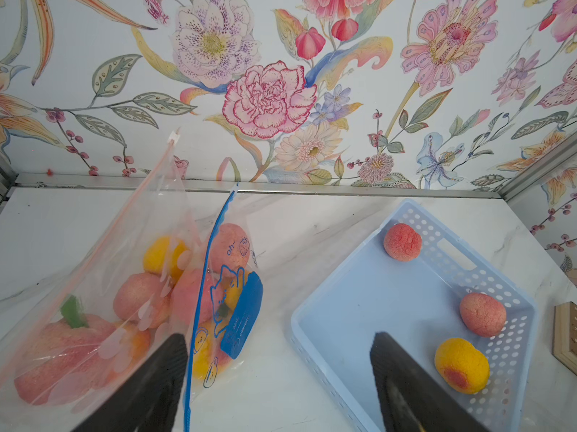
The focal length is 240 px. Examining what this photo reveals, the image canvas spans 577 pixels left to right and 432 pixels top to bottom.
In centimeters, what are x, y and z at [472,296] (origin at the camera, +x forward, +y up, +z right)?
(42.5, -12.8, 31.2)

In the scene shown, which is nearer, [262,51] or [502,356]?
[262,51]

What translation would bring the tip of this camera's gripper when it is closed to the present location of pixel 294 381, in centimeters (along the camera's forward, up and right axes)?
(23.1, -15.7, 1.1)

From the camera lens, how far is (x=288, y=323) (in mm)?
366

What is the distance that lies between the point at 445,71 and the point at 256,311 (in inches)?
19.25

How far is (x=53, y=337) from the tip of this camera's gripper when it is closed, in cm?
20.8

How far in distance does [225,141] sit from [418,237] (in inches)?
15.15

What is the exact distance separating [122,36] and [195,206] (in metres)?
0.245

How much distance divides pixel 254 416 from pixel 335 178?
1.446 feet

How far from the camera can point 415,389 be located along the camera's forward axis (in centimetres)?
7.0

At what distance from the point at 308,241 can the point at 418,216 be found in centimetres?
20.8

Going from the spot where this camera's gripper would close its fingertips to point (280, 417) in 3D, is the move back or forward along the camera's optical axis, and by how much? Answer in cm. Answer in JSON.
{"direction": "forward", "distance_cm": 20.6}

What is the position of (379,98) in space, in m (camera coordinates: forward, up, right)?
(0.442, 0.201, 0.165)

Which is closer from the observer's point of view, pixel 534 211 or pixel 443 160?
pixel 443 160

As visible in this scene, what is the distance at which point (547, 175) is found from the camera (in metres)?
0.668

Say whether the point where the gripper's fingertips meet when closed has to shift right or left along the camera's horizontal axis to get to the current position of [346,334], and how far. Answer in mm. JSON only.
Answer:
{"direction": "right", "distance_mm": 90}

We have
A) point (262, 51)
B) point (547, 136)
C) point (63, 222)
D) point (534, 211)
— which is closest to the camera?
point (262, 51)

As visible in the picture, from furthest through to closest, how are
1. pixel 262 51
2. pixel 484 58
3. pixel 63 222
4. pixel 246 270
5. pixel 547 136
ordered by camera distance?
pixel 547 136, pixel 484 58, pixel 63 222, pixel 262 51, pixel 246 270

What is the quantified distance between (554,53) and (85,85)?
0.771 metres

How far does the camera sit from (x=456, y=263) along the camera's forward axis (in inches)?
17.62

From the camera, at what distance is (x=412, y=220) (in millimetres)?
465

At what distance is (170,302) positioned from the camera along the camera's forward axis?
29.3 centimetres

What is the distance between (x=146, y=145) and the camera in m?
0.407

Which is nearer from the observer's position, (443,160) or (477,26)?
(477,26)

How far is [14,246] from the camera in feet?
1.075

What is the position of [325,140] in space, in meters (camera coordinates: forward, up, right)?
(0.485, 0.142, 0.072)

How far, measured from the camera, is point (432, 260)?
47.4cm
